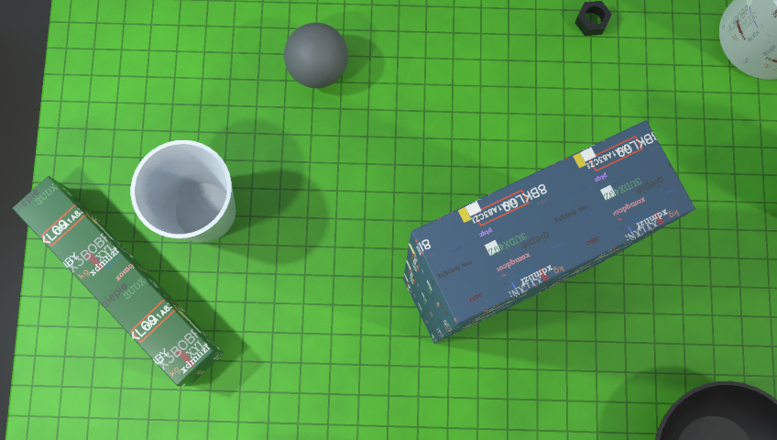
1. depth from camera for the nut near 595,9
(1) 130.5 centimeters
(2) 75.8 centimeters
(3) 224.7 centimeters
(2)
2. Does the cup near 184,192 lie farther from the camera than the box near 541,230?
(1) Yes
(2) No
(1)
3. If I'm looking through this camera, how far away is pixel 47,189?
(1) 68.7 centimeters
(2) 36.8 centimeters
(1)
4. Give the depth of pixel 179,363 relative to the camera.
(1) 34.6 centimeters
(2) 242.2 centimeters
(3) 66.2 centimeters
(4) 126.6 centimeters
(3)
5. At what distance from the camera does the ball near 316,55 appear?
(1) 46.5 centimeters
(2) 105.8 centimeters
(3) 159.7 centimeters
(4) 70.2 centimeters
(4)
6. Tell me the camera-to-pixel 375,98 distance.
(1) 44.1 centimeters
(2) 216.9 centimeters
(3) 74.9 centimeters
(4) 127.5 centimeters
(3)
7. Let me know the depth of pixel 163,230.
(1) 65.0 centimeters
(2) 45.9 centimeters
(1)
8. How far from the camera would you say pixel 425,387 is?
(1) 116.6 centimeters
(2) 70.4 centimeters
(2)
